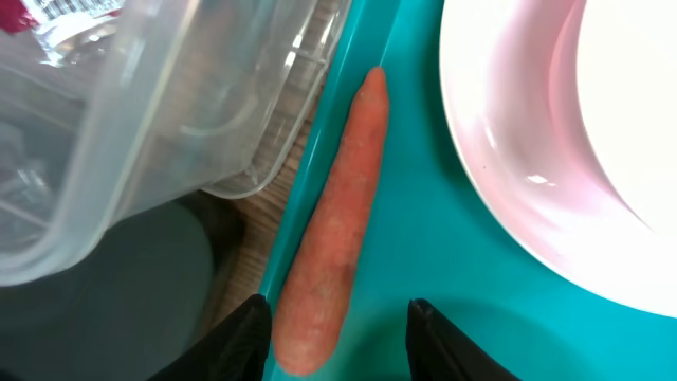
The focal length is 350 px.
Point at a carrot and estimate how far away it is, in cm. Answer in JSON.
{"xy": [313, 303], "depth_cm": 13.3}
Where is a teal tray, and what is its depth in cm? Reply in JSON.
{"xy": [442, 257], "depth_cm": 15.0}
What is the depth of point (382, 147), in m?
0.138
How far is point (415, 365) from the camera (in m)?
0.087
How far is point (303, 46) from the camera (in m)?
0.145
